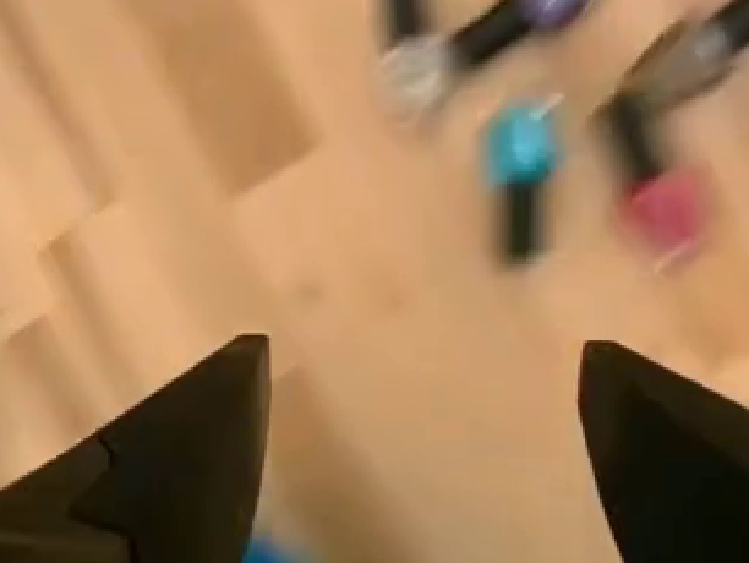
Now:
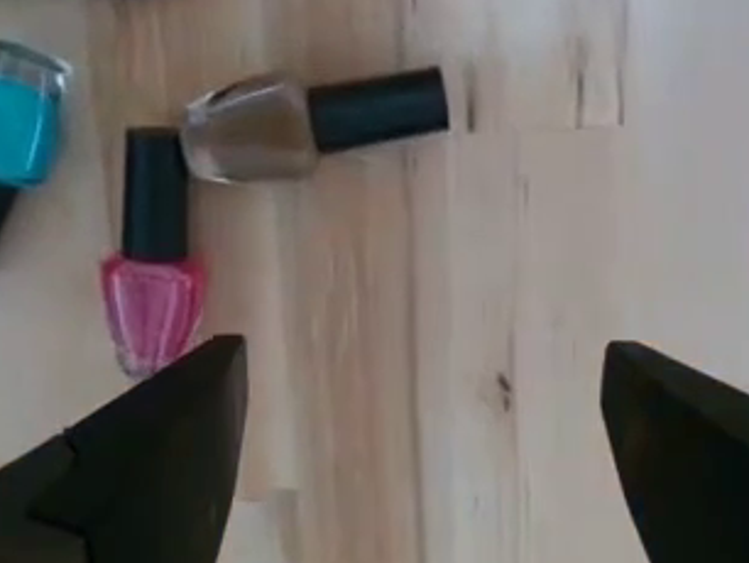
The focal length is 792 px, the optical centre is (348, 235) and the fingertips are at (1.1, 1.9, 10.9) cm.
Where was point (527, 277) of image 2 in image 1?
out of view
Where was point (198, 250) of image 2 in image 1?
[673, 167]
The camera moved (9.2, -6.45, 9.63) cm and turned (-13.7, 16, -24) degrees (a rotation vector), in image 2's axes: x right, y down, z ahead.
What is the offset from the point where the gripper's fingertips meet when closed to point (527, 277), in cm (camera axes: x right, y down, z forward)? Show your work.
Same point in image 1: out of view, so can't triangulate
Depth ≈ 20.7 cm
Right of the camera = (x - centre x) · depth / focal length = (527 - 348) · 20.7 / 792 = 4.7 cm
Down from the camera = (y - centre y) · depth / focal length = (277 - 235) · 20.7 / 792 = 1.1 cm
From the fingertips = (right, down, depth) - fingertips = (4.7, 1.1, 20.7) - (1.1, 1.9, 10.9) = (3.6, -0.8, 9.8) cm
If I closed now, would that point be between the fingertips? no
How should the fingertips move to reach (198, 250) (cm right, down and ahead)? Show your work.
Same point in image 1: (673, 167)
Lens distortion: small
With the camera's turn undone = (673, 167) rotated by (13.7, -16, 24) degrees = (484, 76)
Parallax in x = 484 - 198 = 286 px
Pixels from centre = 484 - 348 = 136 px
Depth = (focal length · move right - pixels from centre · move ahead) / parallax = (792 · 9.2 - 136 · 9.63) / 286 = (7286.4 - 1309.68) / 286 = 5976.72 / 286 = 20.9 cm
Right of the camera = (x - centre x) · depth / focal length = (198 - 348) · 20.9 / 792 = -4.0 cm
Down from the camera = (y - centre y) · depth / focal length = (250 - 235) · 20.9 / 792 = 0.4 cm
From the fingertips = (right, down, depth) - fingertips = (-4.0, 0.4, 20.9) - (1.1, 1.9, 10.9) = (-5.1, -1.5, 10.0) cm
If I closed now, would that point be between the fingertips? no
